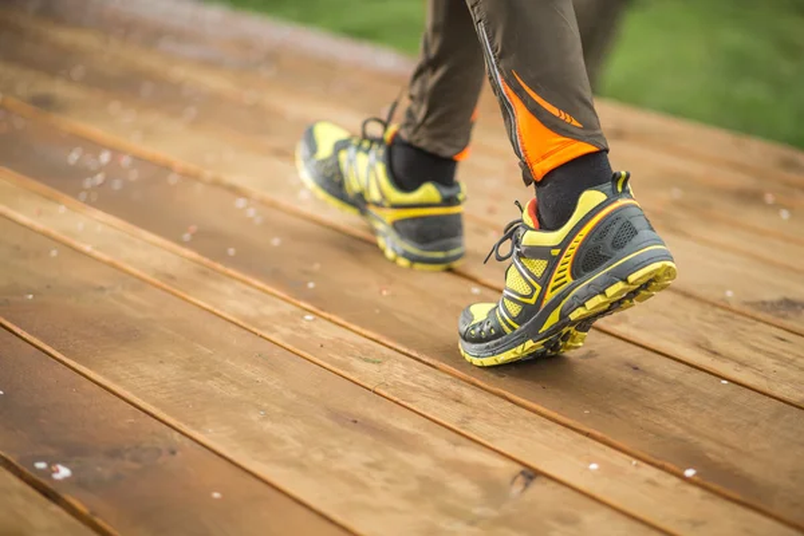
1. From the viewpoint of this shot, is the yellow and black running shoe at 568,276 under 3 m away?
yes
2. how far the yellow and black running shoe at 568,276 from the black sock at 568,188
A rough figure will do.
Somewhere around 0.1 m.
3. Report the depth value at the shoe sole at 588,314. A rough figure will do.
Maybe 1.8 m.
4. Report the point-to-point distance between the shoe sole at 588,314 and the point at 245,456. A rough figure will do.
Looks like 0.4 m.
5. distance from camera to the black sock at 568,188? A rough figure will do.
Roughly 1.8 m.
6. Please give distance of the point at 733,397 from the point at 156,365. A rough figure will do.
It's about 0.7 m.
